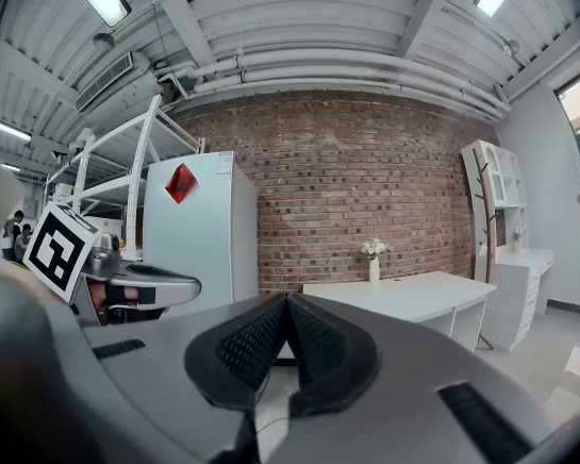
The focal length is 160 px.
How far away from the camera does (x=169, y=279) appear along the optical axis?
157mm

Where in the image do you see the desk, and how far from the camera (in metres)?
[417, 296], 0.816 metres

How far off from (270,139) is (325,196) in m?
0.71

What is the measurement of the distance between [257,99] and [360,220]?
1.59 meters

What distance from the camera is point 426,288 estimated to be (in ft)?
2.94

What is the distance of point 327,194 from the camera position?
4.225 feet

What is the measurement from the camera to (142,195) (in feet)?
3.10

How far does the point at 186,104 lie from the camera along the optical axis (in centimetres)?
142.9

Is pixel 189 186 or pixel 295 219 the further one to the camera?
pixel 295 219

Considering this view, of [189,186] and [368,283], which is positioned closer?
[189,186]

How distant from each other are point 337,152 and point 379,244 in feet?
2.74

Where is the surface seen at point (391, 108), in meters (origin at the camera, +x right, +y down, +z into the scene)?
(1.078, -1.283, 1.280)

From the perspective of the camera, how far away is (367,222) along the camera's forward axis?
4.143ft

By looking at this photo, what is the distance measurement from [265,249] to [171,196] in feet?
2.61

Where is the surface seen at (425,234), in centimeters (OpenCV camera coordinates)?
(121.5, 4.2, 123.1)

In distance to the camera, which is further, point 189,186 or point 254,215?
point 254,215

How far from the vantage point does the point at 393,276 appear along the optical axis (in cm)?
124.1

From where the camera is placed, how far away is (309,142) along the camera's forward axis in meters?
1.31
